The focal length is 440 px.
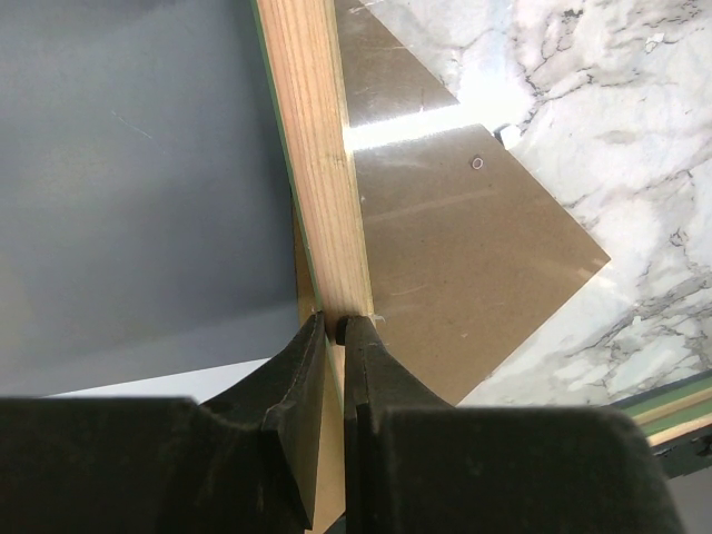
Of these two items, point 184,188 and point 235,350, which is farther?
point 235,350

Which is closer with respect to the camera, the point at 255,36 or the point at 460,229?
the point at 255,36

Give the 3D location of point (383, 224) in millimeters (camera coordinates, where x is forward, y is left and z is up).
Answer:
(160, -9, 18)

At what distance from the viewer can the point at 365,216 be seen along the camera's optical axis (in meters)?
0.16

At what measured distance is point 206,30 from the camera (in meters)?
0.11

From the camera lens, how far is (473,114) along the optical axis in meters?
0.15

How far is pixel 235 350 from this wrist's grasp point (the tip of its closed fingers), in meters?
0.05

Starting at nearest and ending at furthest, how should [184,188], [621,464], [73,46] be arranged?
[621,464]
[73,46]
[184,188]

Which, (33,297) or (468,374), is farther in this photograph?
(468,374)

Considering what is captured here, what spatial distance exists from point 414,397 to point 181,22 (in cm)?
10.6

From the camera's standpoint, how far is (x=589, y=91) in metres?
0.15

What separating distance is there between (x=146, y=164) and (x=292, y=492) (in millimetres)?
101

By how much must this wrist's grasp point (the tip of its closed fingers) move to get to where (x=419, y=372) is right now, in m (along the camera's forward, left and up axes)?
(0.060, -0.036, -0.029)

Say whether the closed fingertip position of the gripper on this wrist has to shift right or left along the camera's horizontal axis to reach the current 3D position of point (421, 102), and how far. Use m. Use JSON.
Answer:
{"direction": "right", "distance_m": 0.026}

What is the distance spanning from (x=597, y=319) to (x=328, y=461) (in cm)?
15.7

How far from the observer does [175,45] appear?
11.0cm

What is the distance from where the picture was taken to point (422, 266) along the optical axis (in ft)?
0.58

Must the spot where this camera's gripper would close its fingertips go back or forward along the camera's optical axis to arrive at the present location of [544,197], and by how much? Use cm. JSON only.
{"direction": "forward", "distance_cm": 2.5}

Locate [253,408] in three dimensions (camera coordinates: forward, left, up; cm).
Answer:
(7.3, 1.8, -2.3)

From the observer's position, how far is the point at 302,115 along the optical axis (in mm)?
113

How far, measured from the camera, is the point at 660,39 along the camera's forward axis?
0.498ft

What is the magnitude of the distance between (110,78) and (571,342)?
0.763ft

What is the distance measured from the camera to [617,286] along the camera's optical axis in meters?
0.22

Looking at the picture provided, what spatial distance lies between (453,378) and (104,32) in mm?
194

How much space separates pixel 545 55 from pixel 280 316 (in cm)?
12.9

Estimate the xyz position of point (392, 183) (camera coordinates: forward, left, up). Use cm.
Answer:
(15.2, -1.2, 3.1)

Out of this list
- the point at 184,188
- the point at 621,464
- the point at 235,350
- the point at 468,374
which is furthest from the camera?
the point at 468,374
